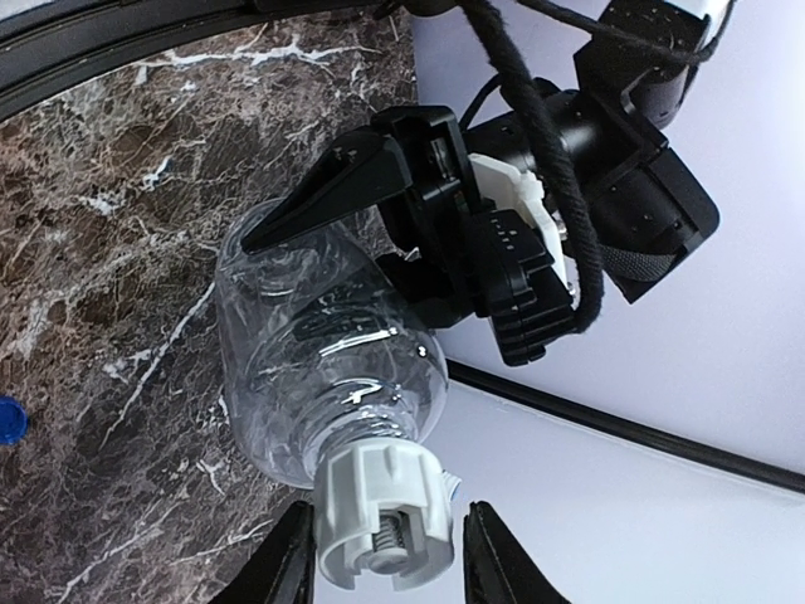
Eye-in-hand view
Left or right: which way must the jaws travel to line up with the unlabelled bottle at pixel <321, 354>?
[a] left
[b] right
[a]
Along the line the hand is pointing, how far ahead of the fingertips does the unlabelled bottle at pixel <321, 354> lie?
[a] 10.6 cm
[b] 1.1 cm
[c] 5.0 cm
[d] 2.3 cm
[c]
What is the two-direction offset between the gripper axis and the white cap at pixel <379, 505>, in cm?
Left by 0.3 cm / up by 1.2 cm.
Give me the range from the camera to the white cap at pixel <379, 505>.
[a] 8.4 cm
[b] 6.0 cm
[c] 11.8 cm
[a]
